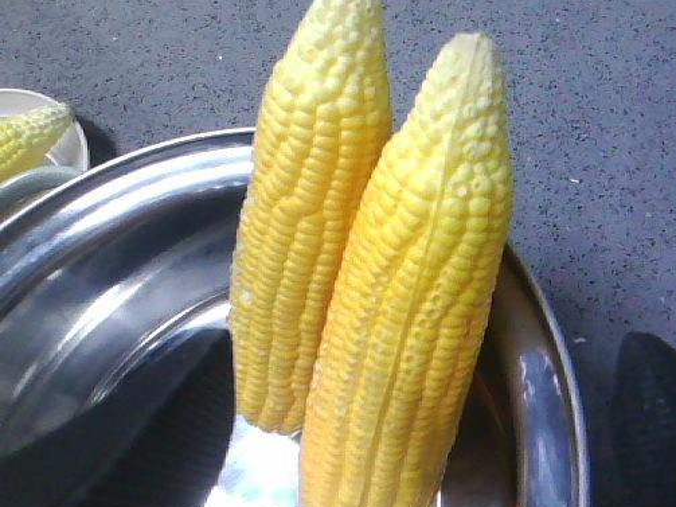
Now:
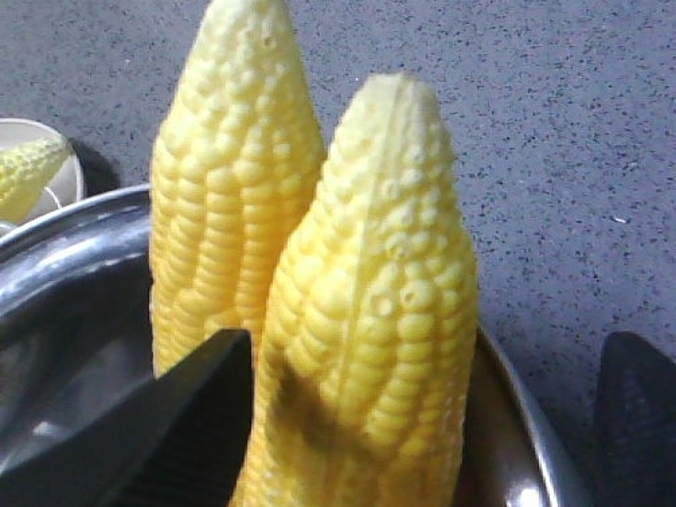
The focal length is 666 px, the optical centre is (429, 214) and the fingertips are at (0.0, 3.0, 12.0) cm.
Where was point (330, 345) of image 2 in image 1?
[422, 218]
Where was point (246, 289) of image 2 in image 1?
[334, 196]
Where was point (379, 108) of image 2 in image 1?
[464, 55]
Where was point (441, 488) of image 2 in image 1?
[480, 333]
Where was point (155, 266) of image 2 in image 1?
[258, 182]
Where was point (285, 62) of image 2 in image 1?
[377, 27]
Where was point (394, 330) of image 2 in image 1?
[466, 207]
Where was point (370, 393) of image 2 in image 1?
[446, 253]
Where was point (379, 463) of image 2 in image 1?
[444, 307]
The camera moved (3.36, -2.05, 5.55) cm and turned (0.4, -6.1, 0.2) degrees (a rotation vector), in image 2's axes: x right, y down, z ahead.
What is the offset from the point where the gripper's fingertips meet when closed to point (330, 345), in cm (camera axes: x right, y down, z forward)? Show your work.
Same point in image 1: (422, 218)
Lens distortion: small
With the camera's turn undone = (422, 218) rotated by (-0.4, 6.1, -0.2) degrees = (493, 223)
Parallax in x = 493 - 330 = 163 px
Pixels from centre = 493 - 429 = 64 px
Depth = (focal length * move right - pixels from centre * move ahead) / parallax = (666 * 3.36 - 64 * 5.55) / 163 = (2237.76 - 355.2) / 163 = 1882.56 / 163 = 11.5 cm
Right of the camera = (x - centre x) * depth / focal length = (330 - 429) * 11.5 / 666 = -1.7 cm
Down from the camera = (y - centre y) * depth / focal length = (345 - 214) * 11.5 / 666 = 2.3 cm
Offset = (right, down, depth) - fingertips = (-1.7, 2.3, 11.5) - (0.0, 3.0, 12.0) = (-1.7, -0.7, -0.5) cm
Between the fingers? yes
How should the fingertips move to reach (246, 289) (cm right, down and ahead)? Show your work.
Same point in image 1: (334, 196)
Lens distortion: small
With the camera's turn undone = (334, 196) rotated by (-0.4, 6.1, -0.2) degrees = (405, 201)
Parallax in x = 405 - 246 = 159 px
Pixels from centre = 405 - 429 = -24 px
Depth = (focal length * move right - pixels from centre * move ahead) / parallax = (666 * 3.36 - (-24) * 5.55) / 159 = (2237.76 - (-133.2)) / 159 = 2370.96 / 159 = 14.9 cm
Right of the camera = (x - centre x) * depth / focal length = (246 - 429) * 14.9 / 666 = -4.1 cm
Down from the camera = (y - centre y) * depth / focal length = (289 - 214) * 14.9 / 666 = 1.7 cm
Offset = (right, down, depth) - fingertips = (-4.1, 1.7, 14.9) - (0.0, 3.0, 12.0) = (-4.1, -1.3, 2.9) cm
Between the fingers? no
